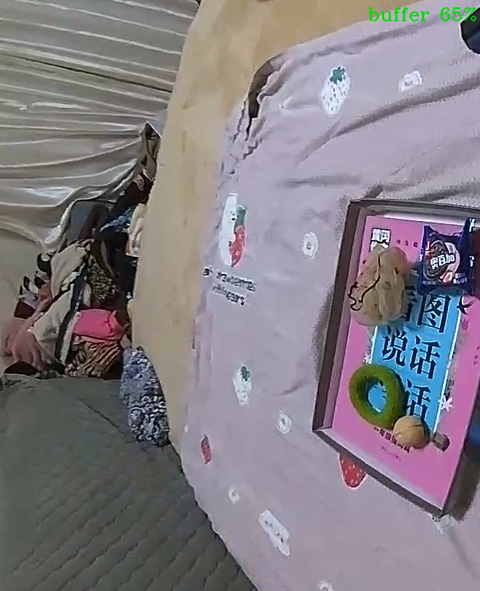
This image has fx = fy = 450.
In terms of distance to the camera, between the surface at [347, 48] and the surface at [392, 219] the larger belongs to the surface at [347, 48].
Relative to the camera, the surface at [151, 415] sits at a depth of 1331 millimeters.
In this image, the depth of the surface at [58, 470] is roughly 1190 millimeters.
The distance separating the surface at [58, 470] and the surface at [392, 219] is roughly 1183 millimeters.
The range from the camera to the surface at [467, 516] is 368 millimeters.
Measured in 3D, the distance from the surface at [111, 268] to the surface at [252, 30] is 1273 millimeters.
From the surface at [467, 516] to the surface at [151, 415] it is 1090 millimeters.
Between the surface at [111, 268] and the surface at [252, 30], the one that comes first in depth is the surface at [252, 30].
